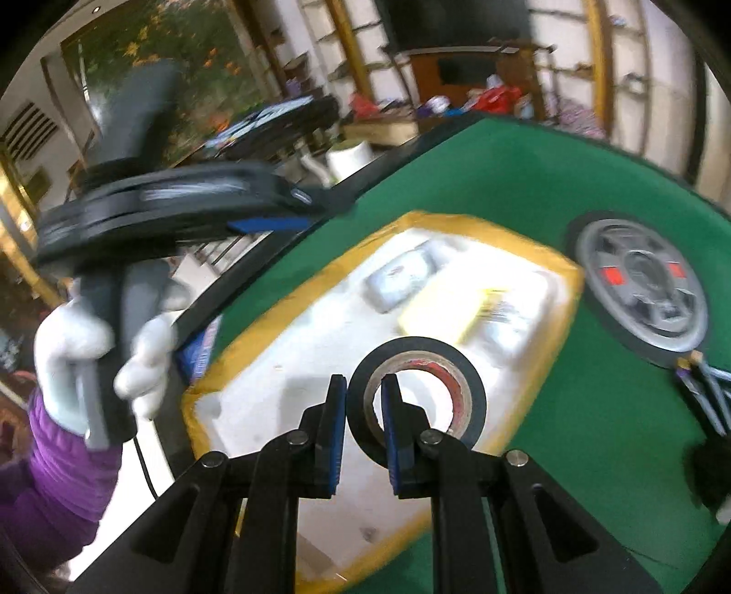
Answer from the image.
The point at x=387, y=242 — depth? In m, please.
0.281 m.

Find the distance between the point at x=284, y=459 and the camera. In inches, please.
I'd estimate 2.7 in.

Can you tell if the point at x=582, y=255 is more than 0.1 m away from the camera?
yes

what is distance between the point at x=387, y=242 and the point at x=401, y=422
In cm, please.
Best guess: 22.1 cm.

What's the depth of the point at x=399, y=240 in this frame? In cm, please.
Around 28.6 cm.

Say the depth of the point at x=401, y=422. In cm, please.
About 8.6 cm from the camera.

